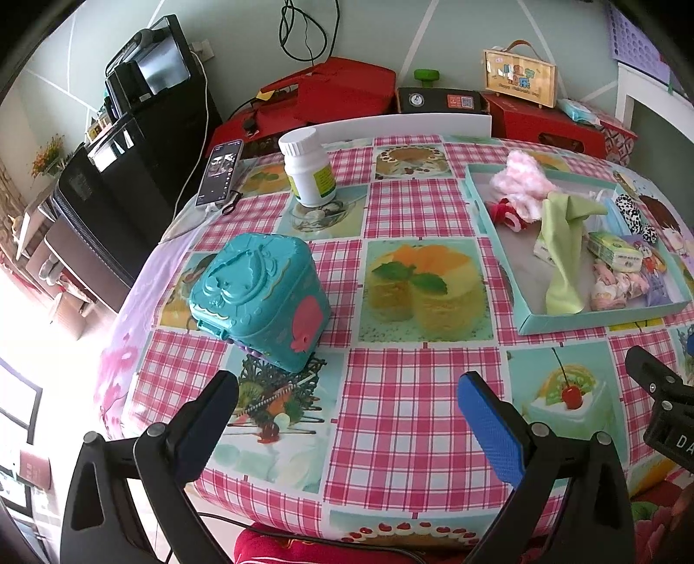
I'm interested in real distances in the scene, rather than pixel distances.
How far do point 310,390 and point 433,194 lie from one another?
0.271m

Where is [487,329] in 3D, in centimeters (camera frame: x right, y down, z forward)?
(11.6, 2.5, 19.5)

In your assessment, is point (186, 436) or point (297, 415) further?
point (297, 415)

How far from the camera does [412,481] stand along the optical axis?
0.139 m

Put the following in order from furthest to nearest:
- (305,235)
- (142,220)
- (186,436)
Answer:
(142,220) > (305,235) > (186,436)

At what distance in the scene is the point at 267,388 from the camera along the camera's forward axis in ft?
0.678

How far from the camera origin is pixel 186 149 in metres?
0.549

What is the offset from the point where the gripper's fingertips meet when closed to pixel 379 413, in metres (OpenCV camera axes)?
(0.024, 0.047, 0.046)

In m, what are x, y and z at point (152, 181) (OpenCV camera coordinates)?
(-0.544, -0.331, 0.551)

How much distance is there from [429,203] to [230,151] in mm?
402

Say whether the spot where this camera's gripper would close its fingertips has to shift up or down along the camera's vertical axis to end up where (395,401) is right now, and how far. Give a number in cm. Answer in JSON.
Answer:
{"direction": "down", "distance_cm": 3.9}

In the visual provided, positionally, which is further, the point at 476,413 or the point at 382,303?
the point at 382,303

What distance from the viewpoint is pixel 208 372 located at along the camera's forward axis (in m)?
0.226

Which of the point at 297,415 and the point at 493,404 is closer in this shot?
the point at 493,404

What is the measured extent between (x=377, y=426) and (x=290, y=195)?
33.9 cm

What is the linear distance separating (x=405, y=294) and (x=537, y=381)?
13.6cm

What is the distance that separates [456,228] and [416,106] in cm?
34.3

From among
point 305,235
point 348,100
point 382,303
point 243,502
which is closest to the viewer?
point 243,502

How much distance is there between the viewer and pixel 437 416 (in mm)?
165

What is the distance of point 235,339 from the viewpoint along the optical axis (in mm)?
155

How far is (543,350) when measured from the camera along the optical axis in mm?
170

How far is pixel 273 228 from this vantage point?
0.333 metres

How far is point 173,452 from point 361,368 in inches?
6.31

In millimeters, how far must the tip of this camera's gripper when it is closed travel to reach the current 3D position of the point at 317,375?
84

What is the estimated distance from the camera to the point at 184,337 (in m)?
0.254

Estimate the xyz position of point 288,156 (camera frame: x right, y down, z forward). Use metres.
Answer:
(-0.069, -0.170, 0.282)

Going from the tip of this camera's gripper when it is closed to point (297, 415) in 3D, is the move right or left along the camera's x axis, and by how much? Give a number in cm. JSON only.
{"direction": "left", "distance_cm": 3.7}
